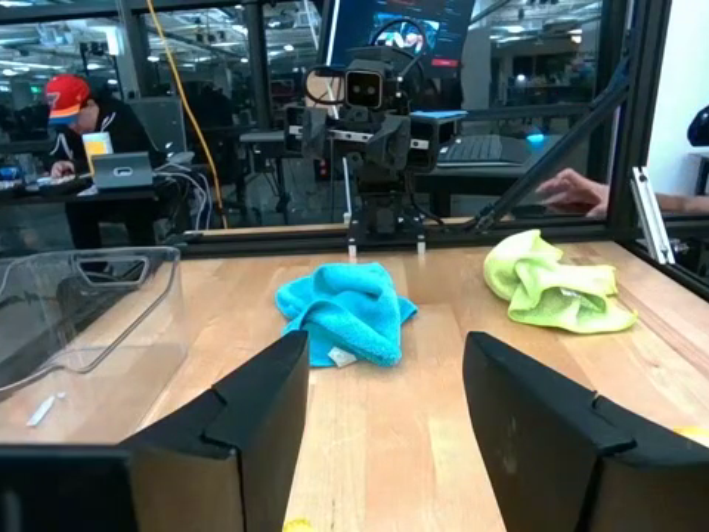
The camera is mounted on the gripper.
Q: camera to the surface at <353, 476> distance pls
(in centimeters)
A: Maybe 32.5 cm.
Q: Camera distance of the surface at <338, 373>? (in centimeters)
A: 44.6 cm, roughly.
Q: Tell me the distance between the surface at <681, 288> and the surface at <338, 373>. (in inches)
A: Roughly 17.0 in in a straight line.
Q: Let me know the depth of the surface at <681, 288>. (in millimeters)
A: Close to 573 mm.
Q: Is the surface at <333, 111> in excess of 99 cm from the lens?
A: no
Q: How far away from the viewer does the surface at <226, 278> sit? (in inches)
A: Close to 27.6 in.
